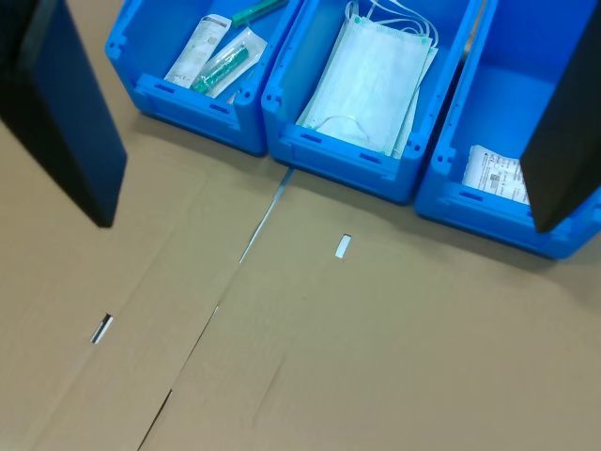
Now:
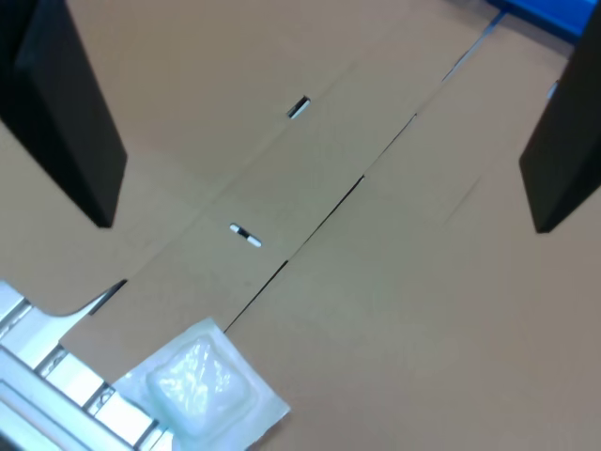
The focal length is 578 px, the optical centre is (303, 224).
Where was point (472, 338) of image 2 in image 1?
out of view
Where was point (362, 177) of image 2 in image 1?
[171, 391]
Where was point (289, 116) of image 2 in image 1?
[93, 342]
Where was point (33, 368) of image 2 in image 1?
out of view
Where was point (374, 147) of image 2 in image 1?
[179, 353]
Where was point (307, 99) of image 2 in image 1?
[110, 316]
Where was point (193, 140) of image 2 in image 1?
out of view
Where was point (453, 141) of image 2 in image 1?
[254, 326]
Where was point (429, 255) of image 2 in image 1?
out of view
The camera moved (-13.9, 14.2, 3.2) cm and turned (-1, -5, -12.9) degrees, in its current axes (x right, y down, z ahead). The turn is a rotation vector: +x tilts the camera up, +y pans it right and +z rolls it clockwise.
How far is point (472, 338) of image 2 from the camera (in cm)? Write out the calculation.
Same point in image 1: out of view, so can't triangulate
Estimated depth ≈ 39.1 cm
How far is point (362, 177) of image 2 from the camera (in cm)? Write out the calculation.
Same point in image 1: (171, 391)
Lens distortion: small
Corrected for the turn = (171, 391) rotated by (1, 5, 12.9) degrees = (191, 350)
Parallax in y = 350 − 177 = 173 px
Pixels from centre = 350 − 224 = 126 px
Depth = (focal length × move down − pixels from centre × move ahead) ÷ parallax = (578 × 14.2 − 126 × 3.2) ÷ 173 = (8207.6 − 403.2) ÷ 173 = 7804.4 ÷ 173 = 45.1 cm
